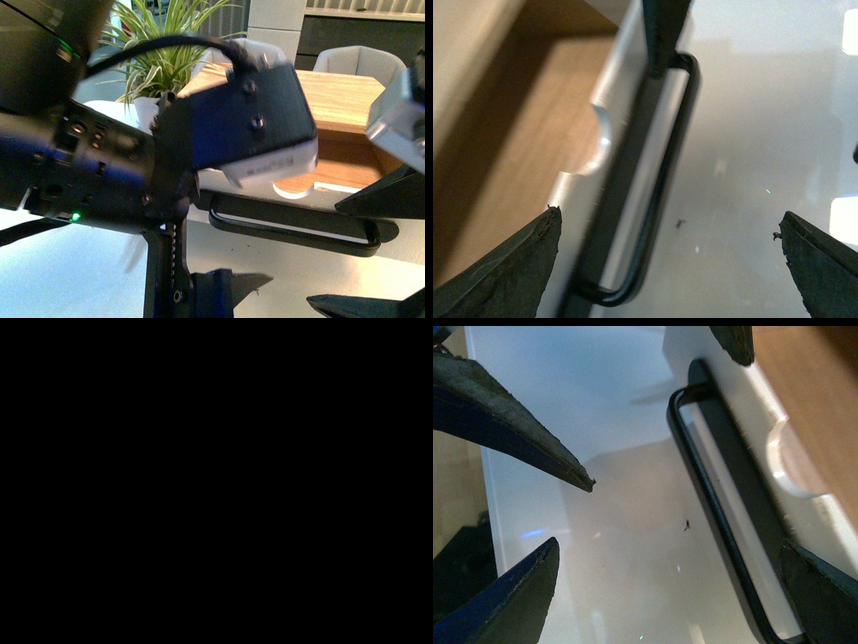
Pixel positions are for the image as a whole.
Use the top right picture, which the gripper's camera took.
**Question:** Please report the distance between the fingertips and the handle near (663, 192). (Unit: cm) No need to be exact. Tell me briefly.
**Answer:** My estimate: 4 cm.

